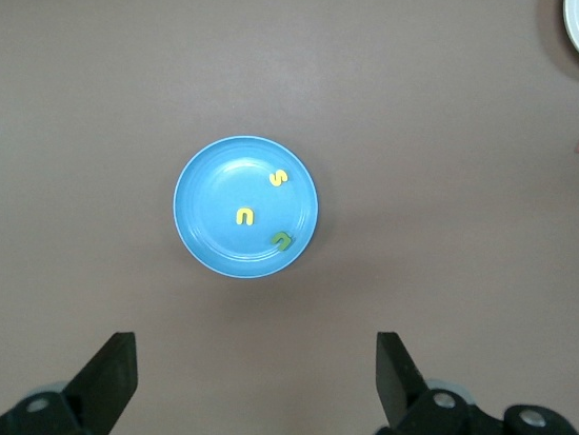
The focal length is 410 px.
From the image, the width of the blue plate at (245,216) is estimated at twenty centimetres.
